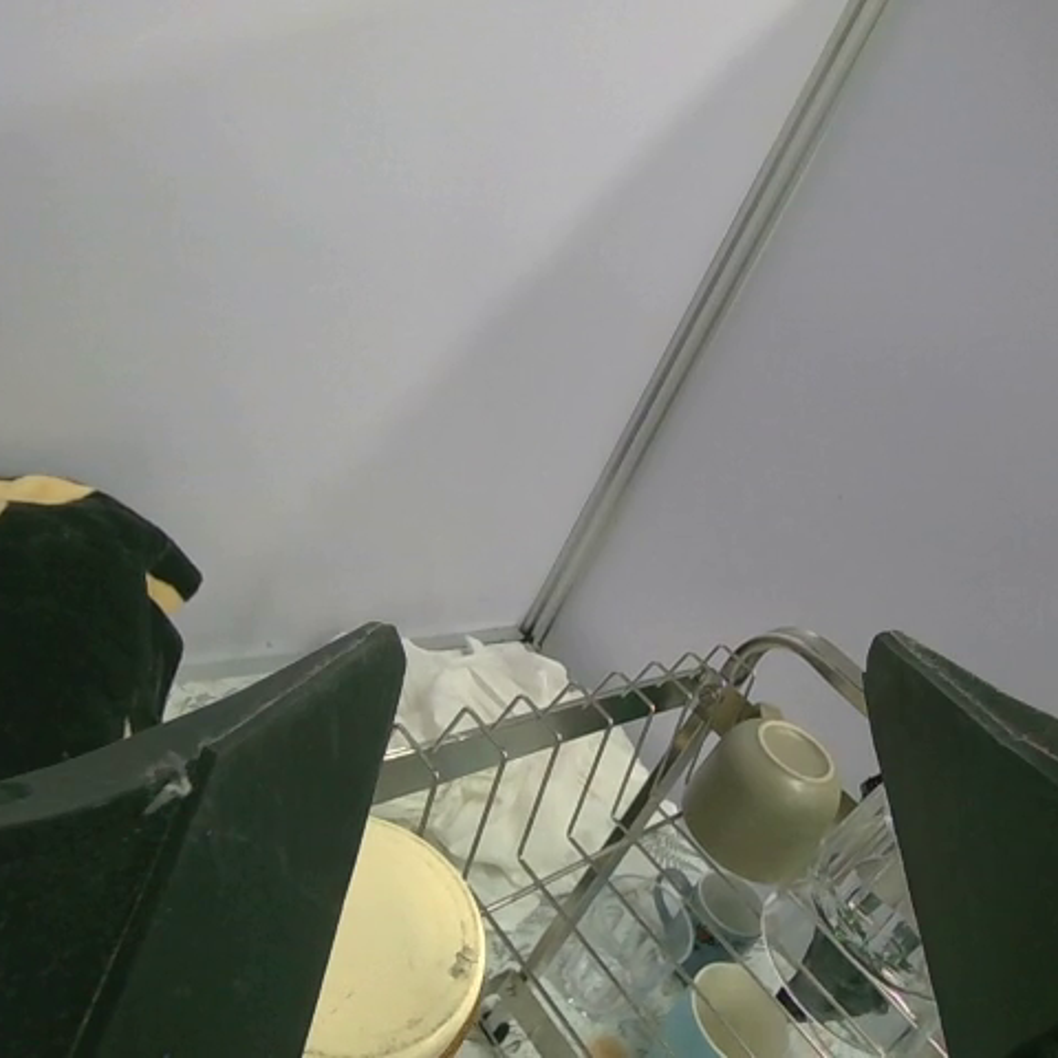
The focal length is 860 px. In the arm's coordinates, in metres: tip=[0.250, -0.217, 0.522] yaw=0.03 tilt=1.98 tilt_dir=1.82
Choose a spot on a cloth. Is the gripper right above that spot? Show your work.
Cloth: at (58, 649)
Where the gripper would land: (426, 977)
Offset right in the image ~ -0.197 m
Offset up in the image ~ 0.262 m
Image right, in the arm's axes = (cos(yaw), sin(yaw)) = (cos(0.03), sin(0.03)) = (1.000, 0.030)
Image up, in the arm's axes = (-sin(yaw), cos(yaw)) = (-0.030, 1.000)
Move = offset right * image right + offset up * image up = -0.197 * (1.000, 0.030) + 0.262 * (-0.030, 1.000) = (-0.205, 0.256) m
New position = tip + move = (0.250, -0.217) + (-0.205, 0.256) = (0.045, 0.039) m
Distance to move = sqrt((-0.205)**2 + 0.256**2) = 0.328 m
Lined up (within 0.02 m)? 0.328 >= 0.02, so no
